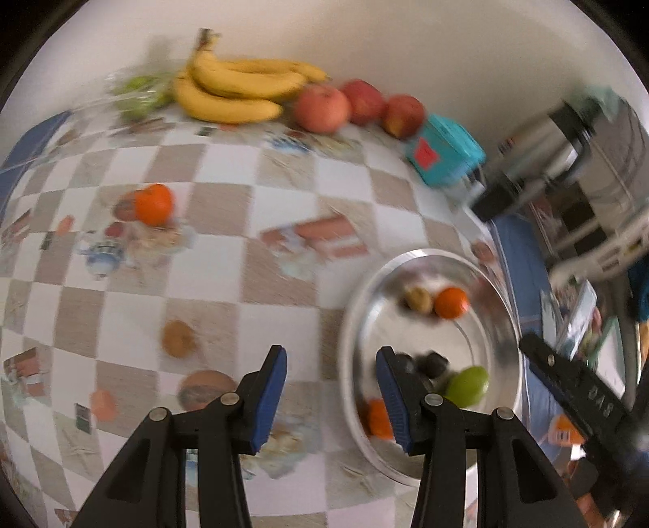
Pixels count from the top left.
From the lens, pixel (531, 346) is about 5 inches away.
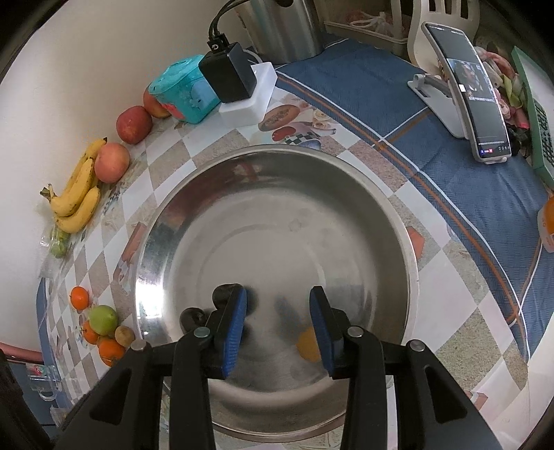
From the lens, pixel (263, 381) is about 6 inches away.
